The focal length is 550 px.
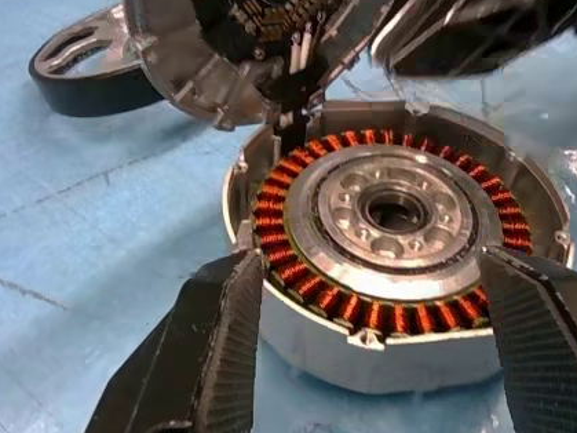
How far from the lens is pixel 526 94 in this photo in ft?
0.805

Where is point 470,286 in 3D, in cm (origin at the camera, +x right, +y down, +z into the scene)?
(4.6, 1.8, 13.4)

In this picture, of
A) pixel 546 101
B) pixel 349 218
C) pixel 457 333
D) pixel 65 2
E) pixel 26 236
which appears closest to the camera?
pixel 457 333

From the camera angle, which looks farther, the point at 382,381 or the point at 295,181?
the point at 295,181

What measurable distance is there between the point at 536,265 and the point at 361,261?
5.8cm

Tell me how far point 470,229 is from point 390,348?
1.87 inches

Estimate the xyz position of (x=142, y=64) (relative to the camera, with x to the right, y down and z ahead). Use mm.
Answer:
(-33, -35, 127)

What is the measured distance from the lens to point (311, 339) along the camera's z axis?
125 mm

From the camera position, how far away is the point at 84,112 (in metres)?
0.197

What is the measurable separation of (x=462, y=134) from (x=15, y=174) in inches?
6.11

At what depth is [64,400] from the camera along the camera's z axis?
140mm

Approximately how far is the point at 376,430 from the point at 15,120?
179 millimetres

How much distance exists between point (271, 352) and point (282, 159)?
59 mm

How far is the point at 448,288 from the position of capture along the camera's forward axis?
5.24 inches

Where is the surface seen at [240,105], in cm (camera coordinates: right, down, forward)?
(-1.3, -3.2, 15.6)

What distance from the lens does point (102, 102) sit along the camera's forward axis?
193 mm

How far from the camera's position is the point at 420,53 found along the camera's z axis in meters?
0.131

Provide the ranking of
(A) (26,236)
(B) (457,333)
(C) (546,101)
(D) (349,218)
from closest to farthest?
1. (B) (457,333)
2. (D) (349,218)
3. (A) (26,236)
4. (C) (546,101)

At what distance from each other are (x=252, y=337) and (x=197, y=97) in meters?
0.069

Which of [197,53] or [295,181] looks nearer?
[197,53]

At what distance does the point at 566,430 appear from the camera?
0.068 metres

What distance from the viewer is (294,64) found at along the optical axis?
0.524ft
